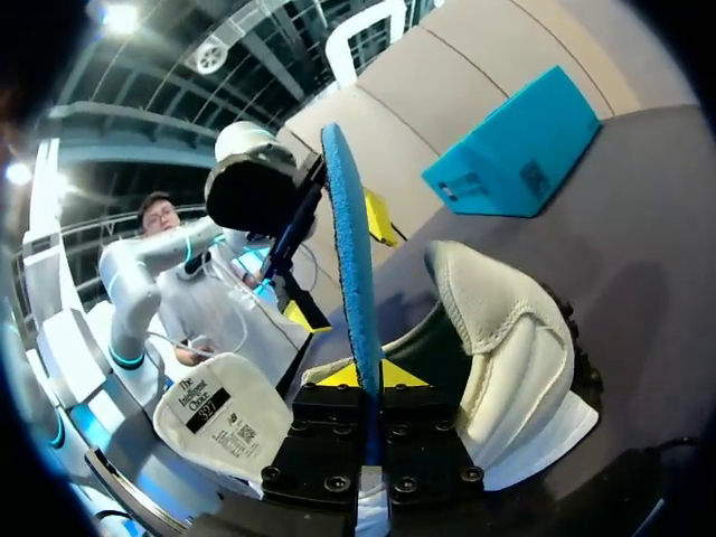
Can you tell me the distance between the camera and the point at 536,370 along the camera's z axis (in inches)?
2.76

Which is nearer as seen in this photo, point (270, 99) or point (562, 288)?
point (562, 288)

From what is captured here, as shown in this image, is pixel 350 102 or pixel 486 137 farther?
pixel 350 102

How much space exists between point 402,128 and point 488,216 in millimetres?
1569

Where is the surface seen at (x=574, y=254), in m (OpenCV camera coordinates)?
(0.187, -0.019, 0.160)

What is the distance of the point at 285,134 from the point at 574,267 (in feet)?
5.948

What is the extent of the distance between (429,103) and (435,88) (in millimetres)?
144

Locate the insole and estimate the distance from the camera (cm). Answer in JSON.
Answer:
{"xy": [349, 247], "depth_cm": 8.6}

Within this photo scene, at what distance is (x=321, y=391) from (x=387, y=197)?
5.207 feet

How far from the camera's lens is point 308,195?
19.6 centimetres

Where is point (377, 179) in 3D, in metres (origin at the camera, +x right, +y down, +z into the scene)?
(0.028, -0.661, 1.536)

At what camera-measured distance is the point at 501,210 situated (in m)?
0.338

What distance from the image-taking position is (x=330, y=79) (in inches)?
168.84

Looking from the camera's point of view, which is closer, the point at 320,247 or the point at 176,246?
the point at 176,246

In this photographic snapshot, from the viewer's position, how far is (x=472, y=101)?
131.8 cm

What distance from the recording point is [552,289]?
16.2cm

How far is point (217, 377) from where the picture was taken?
108 millimetres

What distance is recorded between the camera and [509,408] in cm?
7.0
